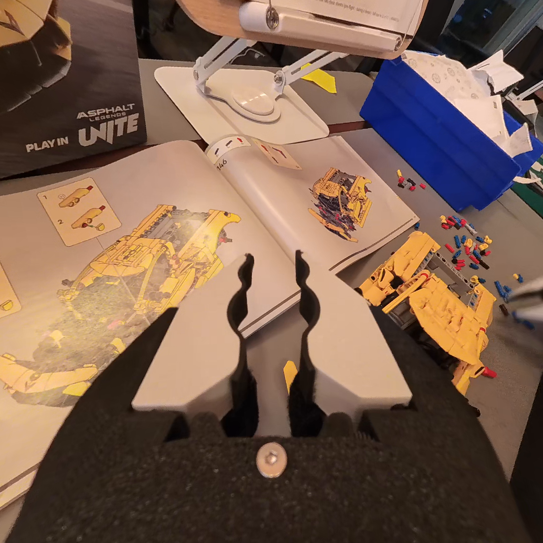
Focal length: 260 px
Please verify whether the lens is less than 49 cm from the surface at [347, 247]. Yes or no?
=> Yes.
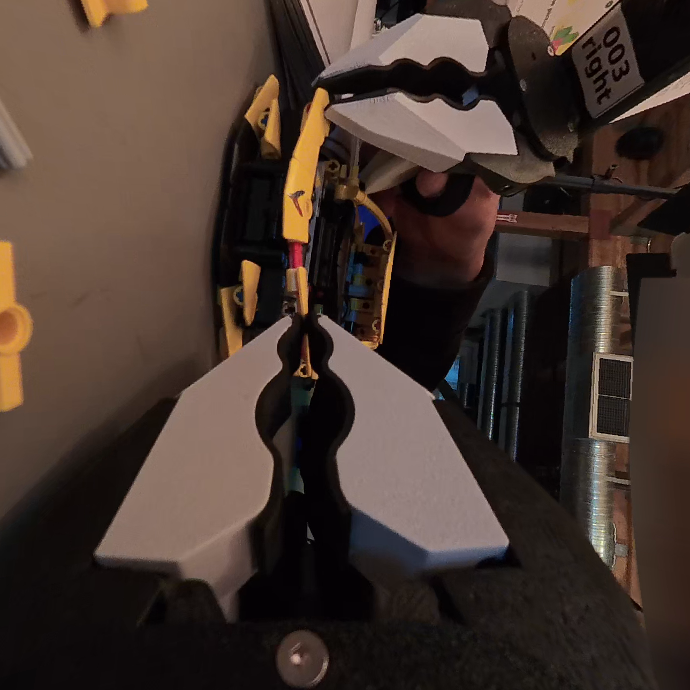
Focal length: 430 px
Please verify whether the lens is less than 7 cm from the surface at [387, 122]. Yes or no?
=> No.
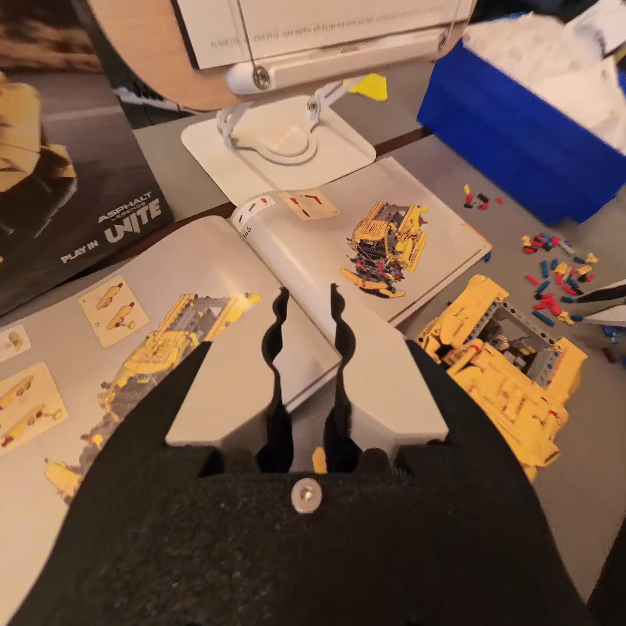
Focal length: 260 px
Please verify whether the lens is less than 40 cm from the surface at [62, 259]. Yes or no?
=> Yes.
